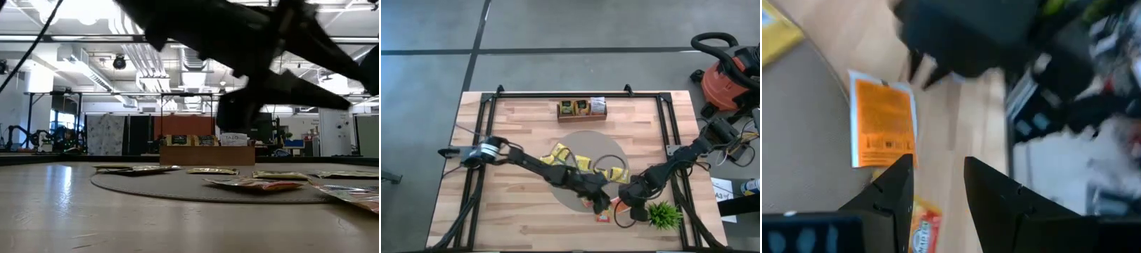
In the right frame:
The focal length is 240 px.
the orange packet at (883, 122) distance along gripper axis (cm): 9
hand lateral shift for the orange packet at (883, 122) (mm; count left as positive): 42
